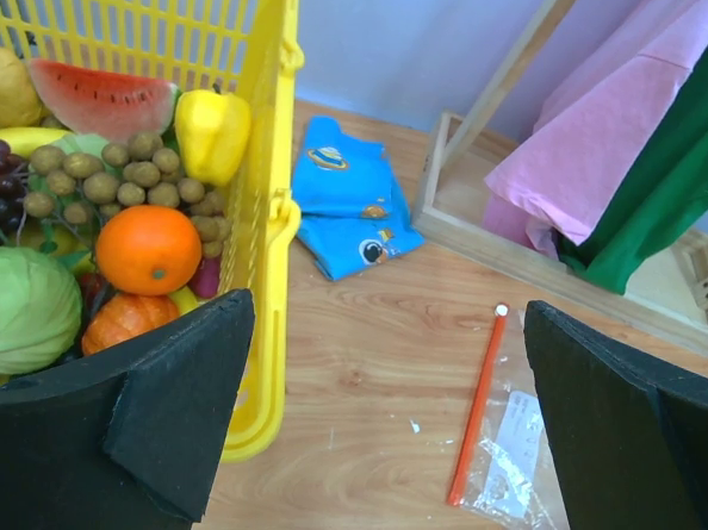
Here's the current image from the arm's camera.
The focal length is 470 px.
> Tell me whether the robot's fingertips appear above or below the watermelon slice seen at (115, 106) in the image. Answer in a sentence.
The robot's fingertips appear below the watermelon slice seen at (115, 106) in the image.
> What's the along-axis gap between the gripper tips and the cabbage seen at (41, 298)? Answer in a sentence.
The cabbage seen at (41, 298) lies ahead of the gripper tips, along the gripper axis, by 99 millimetres.
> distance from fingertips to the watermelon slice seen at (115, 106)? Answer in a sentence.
The gap from the gripper tips to the watermelon slice seen at (115, 106) is around 442 millimetres.
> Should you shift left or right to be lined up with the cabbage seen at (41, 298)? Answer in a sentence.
Compared with the jaws, the cabbage seen at (41, 298) is off to the left.
